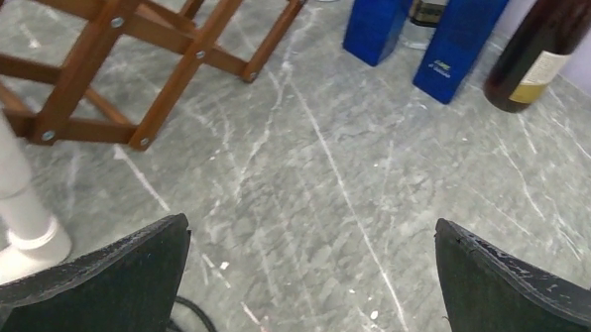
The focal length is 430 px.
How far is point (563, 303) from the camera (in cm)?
7.7
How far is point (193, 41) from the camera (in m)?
0.407
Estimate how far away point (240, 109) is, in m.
0.498
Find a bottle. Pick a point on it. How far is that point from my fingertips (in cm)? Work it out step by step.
Where the fingertips would meet: at (310, 227), depth ≈ 14.9 cm
Bottle: at (566, 8), depth ≈ 47.5 cm
Forward = object depth − fingertip depth = 47.5 − 14.9 = 32.6 cm
Right of the fingertips ≈ 27.3 cm
Down from the fingertips ≈ -20.7 cm
Total distance = √(forward² + right² + down²) = √(32.6² + 27.3² + (-20.7)²) = 47.3 cm
